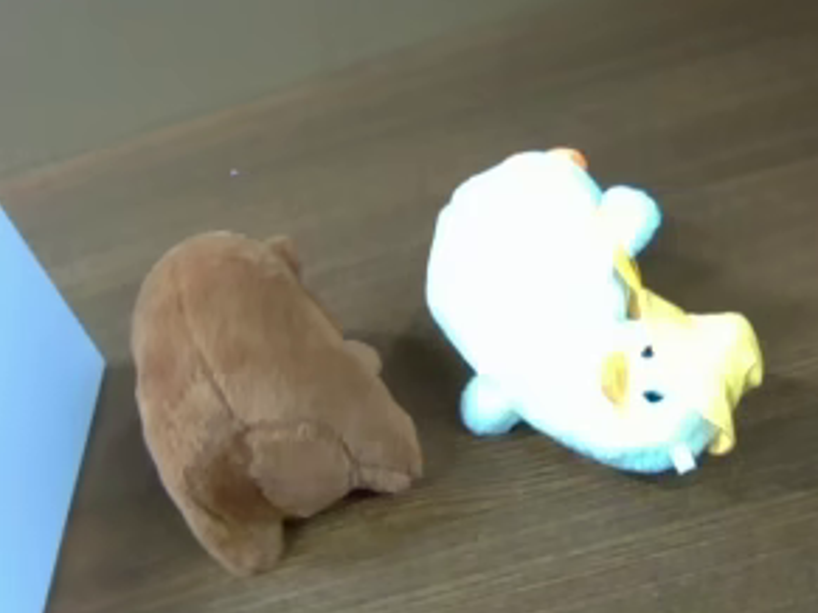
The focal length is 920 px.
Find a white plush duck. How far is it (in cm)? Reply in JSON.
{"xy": [625, 372], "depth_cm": 27.8}
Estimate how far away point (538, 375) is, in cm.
29.1
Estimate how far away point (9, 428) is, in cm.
33.1
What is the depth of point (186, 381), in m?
0.275
